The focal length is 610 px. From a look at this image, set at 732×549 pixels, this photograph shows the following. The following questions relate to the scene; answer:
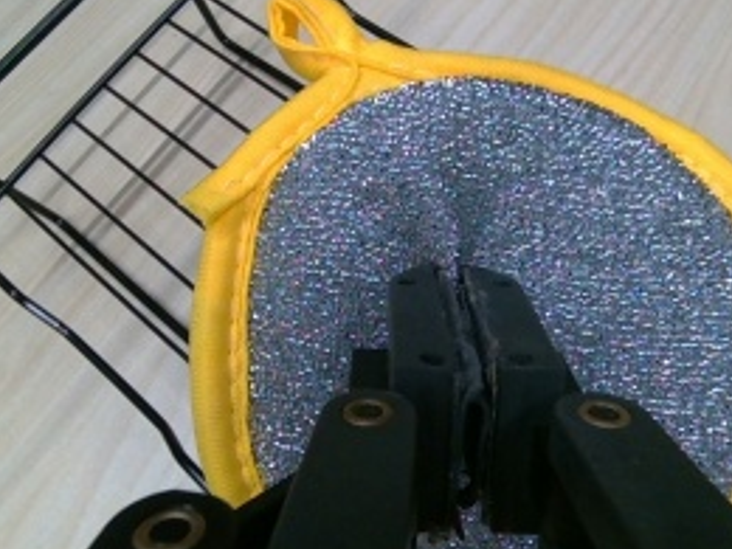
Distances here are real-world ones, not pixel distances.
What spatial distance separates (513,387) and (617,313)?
0.063 meters

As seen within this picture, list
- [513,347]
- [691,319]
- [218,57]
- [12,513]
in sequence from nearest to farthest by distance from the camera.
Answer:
[513,347], [691,319], [12,513], [218,57]

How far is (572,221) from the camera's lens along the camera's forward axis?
0.452ft

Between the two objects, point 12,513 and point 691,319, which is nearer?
point 691,319

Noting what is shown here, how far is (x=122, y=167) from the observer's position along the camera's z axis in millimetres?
265

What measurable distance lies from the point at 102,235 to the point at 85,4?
0.123 meters

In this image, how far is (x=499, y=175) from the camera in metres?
0.143

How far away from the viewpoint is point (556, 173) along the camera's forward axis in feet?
0.462

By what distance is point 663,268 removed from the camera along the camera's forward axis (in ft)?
0.430

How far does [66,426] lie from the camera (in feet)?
0.767

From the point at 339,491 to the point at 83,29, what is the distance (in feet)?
0.984

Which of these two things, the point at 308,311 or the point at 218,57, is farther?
the point at 218,57

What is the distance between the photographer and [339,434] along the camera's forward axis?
0.227ft

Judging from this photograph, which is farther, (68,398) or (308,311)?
(68,398)

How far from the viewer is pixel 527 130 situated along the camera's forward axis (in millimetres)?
143

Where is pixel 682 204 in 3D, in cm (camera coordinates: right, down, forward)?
(7.2, -1.6, 13.5)

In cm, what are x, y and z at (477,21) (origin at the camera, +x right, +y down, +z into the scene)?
(4.6, -10.5, 25.3)

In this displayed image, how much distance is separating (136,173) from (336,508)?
0.232 m

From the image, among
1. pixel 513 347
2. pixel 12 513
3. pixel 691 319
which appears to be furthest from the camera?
pixel 12 513

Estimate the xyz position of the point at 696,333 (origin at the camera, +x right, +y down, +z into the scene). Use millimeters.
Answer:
(71, 13, 128)

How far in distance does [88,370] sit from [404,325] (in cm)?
18.6

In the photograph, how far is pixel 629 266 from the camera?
0.133 meters

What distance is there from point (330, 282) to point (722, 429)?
0.294ft
